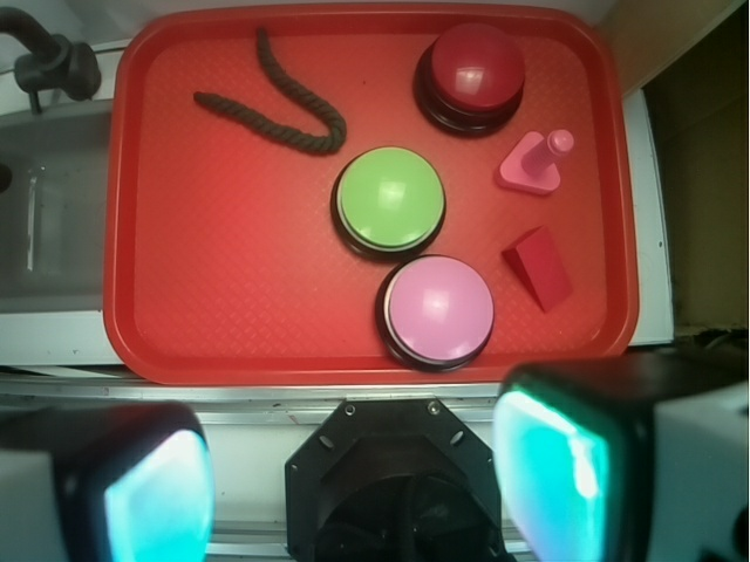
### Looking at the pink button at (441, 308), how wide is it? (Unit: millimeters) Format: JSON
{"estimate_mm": 77}

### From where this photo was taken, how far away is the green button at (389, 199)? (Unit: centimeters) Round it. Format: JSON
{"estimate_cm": 27}

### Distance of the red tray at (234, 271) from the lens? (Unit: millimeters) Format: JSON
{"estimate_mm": 298}

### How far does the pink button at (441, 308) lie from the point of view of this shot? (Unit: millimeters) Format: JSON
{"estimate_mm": 264}

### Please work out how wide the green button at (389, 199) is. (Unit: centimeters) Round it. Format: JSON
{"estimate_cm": 8}

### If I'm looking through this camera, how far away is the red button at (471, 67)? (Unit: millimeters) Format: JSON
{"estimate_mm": 279}

